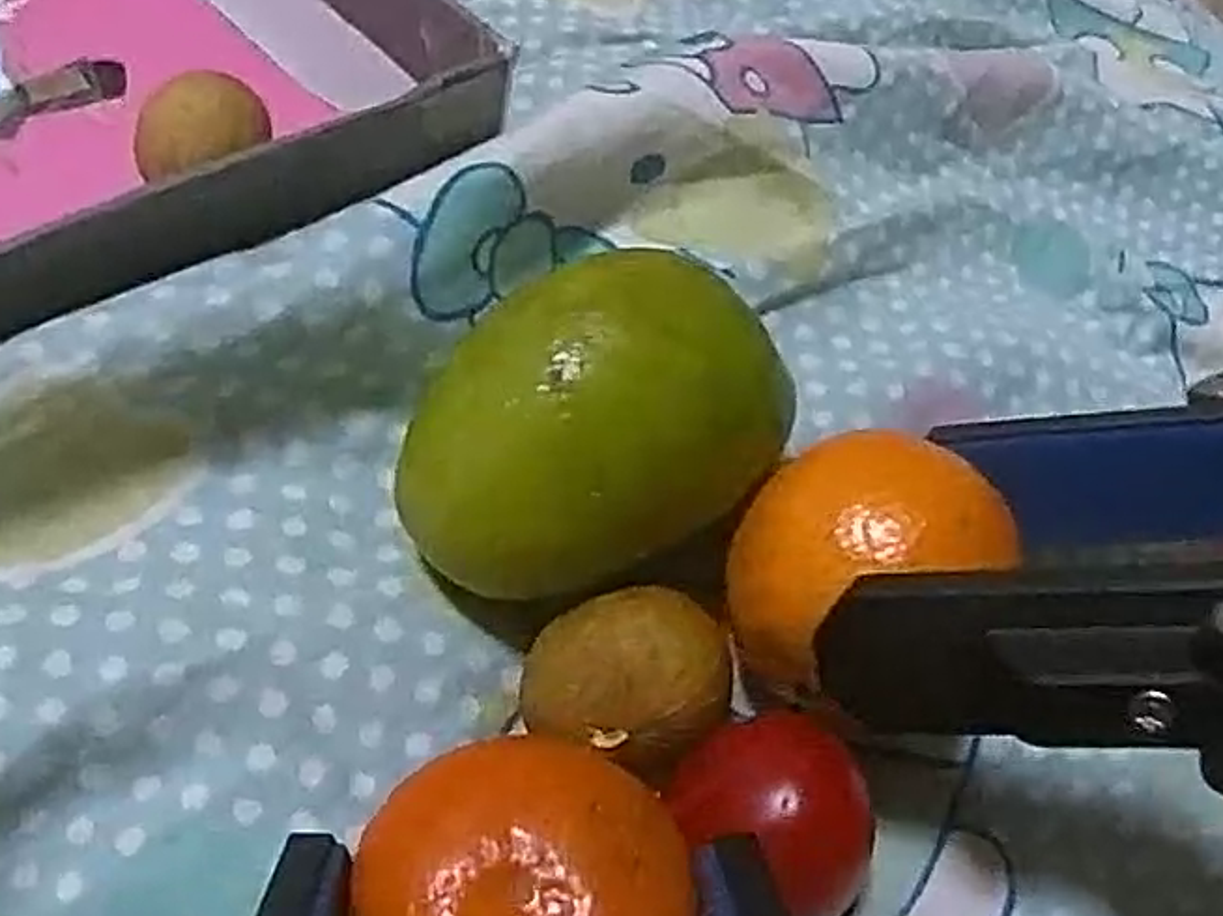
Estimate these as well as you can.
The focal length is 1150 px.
If the photo is cropped starting at the upper edge, would the large green fruit seen at (593, 423) be removed before the small yellow fruit seen at (201, 124)?

no

Which direction, right or left as seen in the image, should the large green fruit seen at (593, 423) be nudged to get it closer to the small yellow fruit seen at (201, 124)?

left

In the camera image, which way should you move to go from the small brown fruit seen at (627, 675) toward the small yellow fruit seen at (201, 124), right or left?

left

